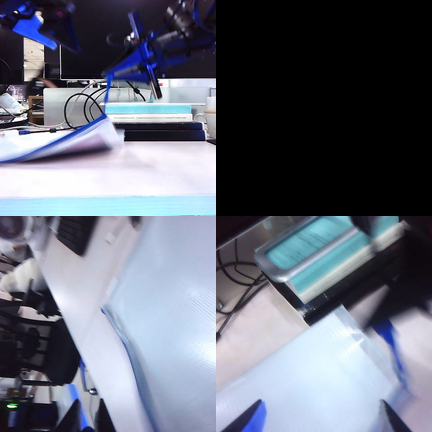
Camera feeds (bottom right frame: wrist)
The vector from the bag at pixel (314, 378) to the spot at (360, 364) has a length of 7.6 cm.
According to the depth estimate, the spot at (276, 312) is 45.8 cm from the camera.
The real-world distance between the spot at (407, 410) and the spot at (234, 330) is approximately 38.0 cm.
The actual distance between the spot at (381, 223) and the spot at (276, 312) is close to 27.8 cm.
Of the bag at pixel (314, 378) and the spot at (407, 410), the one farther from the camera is the bag at pixel (314, 378).
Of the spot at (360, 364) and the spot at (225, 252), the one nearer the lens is the spot at (360, 364).
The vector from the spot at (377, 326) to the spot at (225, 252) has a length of 40.5 cm.
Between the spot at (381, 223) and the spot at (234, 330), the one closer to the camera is the spot at (381, 223).
